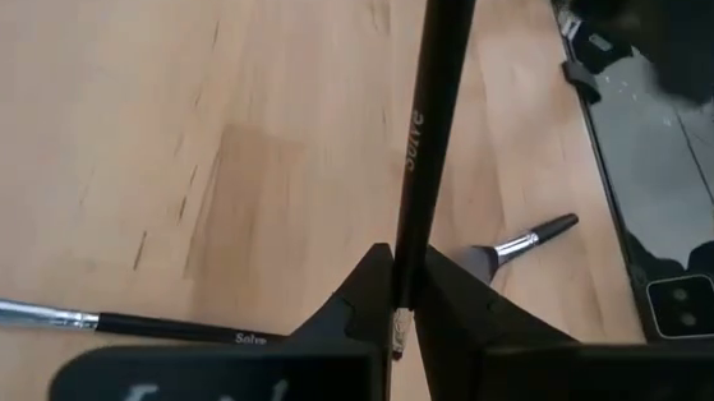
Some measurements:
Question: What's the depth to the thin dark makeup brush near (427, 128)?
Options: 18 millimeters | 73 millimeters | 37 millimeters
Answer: 73 millimeters

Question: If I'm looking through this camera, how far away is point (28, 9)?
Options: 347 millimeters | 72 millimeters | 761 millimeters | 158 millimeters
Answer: 158 millimeters

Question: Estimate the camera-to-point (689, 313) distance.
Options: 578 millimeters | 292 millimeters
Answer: 292 millimeters

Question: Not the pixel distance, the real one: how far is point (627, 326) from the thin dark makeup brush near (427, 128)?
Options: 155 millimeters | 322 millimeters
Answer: 322 millimeters

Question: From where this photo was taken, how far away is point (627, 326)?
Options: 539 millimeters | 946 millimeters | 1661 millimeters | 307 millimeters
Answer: 307 millimeters

